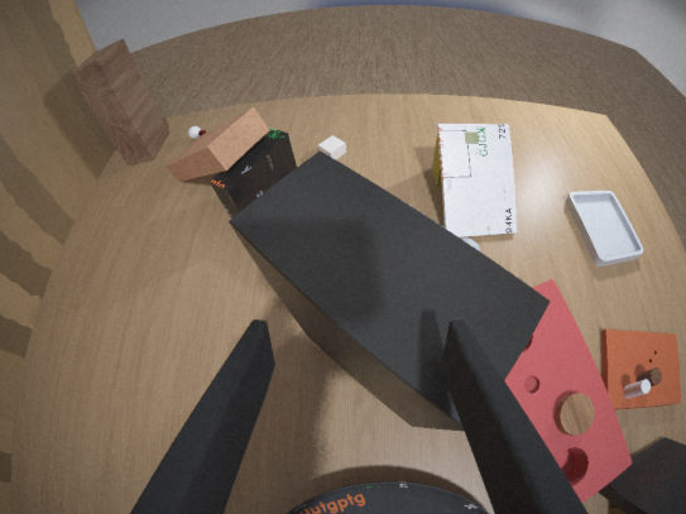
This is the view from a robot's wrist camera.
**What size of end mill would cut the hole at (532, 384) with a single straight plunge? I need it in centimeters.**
around 1.6 cm

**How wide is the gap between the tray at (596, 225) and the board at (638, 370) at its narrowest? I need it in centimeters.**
around 9.3 cm

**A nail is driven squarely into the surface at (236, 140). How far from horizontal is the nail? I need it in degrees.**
around 28°

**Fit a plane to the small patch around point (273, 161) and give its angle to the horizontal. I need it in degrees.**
around 90°

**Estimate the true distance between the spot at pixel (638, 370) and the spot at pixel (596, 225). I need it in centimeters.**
around 21.3 cm

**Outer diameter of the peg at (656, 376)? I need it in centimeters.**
around 2.0 cm

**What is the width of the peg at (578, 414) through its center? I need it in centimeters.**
around 3.7 cm

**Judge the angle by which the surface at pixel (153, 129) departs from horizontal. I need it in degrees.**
around 90°

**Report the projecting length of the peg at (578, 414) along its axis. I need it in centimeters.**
around 1.1 cm

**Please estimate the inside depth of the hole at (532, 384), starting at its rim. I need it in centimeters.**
around 0.6 cm

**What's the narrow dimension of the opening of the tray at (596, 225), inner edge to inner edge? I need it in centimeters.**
around 8.9 cm

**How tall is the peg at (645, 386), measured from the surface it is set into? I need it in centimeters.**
around 3.2 cm

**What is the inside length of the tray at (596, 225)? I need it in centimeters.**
around 10.6 cm

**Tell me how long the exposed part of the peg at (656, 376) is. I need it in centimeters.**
around 2.7 cm

